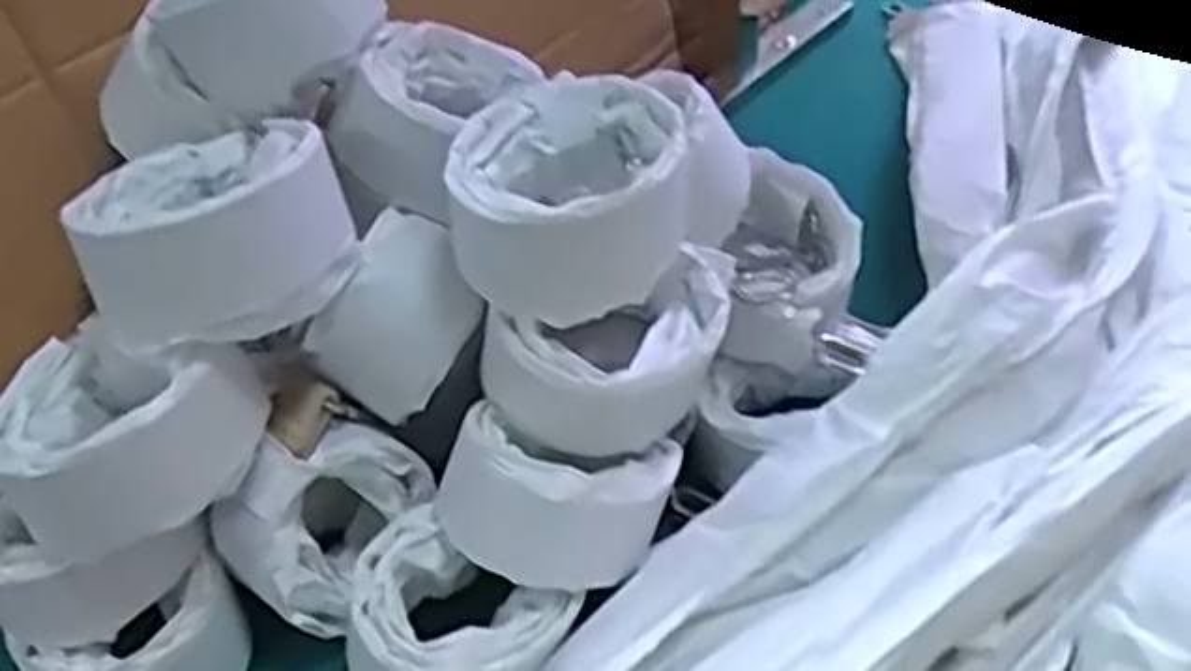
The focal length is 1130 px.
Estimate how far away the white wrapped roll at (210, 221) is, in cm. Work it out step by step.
Edges: (87, 287), (344, 196)
Actual span ≈ 10.2 cm
Apparent span = √((344 - 87)² + (287 - 196)²) = 273 px
Depth = focal length · actual span / apparent span = 1130 · 10.2 / 273 = 42.2 cm
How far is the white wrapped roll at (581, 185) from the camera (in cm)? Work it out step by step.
Edges: (565, 72), (565, 329)
Actual span ≈ 10.4 cm
Apparent span = 329 - 72 = 257 px
Depth = focal length · actual span / apparent span = 1130 · 10.4 / 257 = 45.7 cm
